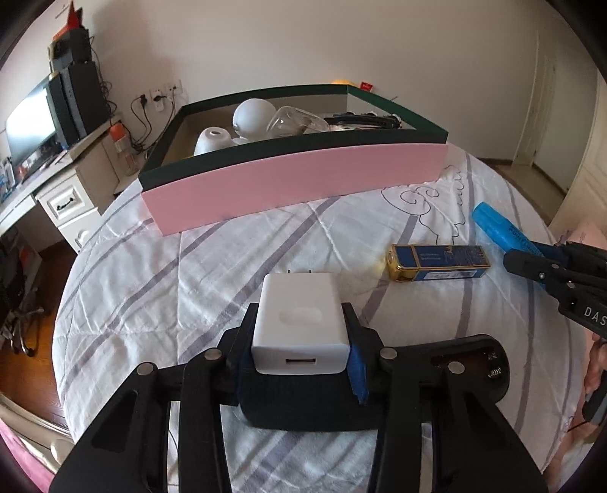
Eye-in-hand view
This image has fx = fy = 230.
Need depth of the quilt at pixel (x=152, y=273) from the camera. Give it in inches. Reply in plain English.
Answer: The quilt at pixel (x=152, y=273) is at a depth of 5.6 inches.
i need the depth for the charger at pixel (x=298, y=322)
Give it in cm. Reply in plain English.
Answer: From where the picture was taken, the charger at pixel (x=298, y=322) is about 9.2 centimetres away.
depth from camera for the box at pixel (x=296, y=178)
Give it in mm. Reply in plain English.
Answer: The box at pixel (x=296, y=178) sits 170 millimetres from the camera.
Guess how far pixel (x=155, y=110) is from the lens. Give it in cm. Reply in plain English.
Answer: Seen from the camera, pixel (x=155, y=110) lies at a depth of 87.3 centimetres.
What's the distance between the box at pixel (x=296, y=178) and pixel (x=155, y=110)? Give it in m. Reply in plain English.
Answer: The Euclidean distance from the box at pixel (x=296, y=178) to pixel (x=155, y=110) measures 1.202 metres.
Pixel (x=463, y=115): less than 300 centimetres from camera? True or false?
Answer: true
